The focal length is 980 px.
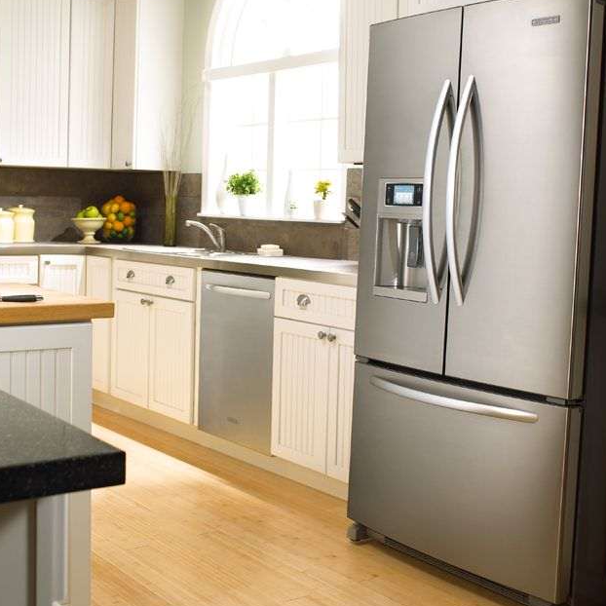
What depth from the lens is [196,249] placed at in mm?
5266

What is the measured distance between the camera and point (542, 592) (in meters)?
2.77

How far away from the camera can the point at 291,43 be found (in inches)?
199

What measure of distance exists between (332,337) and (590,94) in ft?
4.72

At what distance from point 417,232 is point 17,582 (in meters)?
2.32

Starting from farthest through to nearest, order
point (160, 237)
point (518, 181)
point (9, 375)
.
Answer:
point (160, 237) > point (518, 181) > point (9, 375)

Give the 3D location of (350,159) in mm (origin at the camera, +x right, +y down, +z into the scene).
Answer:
(189, -574, 3891)

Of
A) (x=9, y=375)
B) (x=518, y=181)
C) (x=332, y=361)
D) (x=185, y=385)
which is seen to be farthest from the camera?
(x=185, y=385)

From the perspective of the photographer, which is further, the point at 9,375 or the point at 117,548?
the point at 117,548

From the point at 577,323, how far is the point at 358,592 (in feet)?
3.36

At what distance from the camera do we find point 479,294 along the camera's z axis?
287 cm

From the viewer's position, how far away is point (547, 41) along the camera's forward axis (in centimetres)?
269

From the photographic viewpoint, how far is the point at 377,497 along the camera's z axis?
10.7ft

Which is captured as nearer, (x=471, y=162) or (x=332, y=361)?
(x=471, y=162)

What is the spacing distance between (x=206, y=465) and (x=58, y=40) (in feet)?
9.02

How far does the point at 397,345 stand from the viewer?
3165 millimetres

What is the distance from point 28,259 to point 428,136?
9.53 ft

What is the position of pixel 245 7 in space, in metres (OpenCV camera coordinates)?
(-0.32, -1.63, 5.32)

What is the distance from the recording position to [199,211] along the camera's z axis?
5.56 metres

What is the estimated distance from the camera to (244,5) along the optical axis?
5.32 meters

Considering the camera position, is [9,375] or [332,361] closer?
[9,375]

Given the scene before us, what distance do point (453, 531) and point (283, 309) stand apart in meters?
1.30

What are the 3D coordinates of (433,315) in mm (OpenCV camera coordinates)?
(398, 37, 3015)
